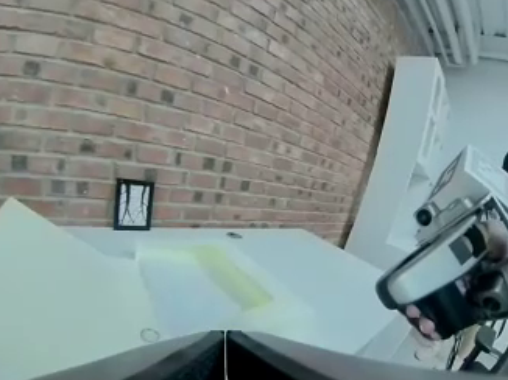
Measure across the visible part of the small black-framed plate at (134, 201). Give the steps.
True size ≈ 11.0 cm
Opposite edges: (114, 203), (151, 206)
Size in pixels = √((151 − 114)² + (206 − 203)²) = 37 px
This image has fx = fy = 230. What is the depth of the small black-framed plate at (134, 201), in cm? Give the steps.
Depth = focal length × true size / size in pixels = 230 × 11.0 / 37 = 68.4 cm
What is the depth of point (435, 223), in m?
0.188
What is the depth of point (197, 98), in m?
0.680
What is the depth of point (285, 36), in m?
0.753
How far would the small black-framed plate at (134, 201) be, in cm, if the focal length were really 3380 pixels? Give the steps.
Depth = focal length × true size / size in pixels = 3380 × 11.0 / 37 = 1004.9 cm
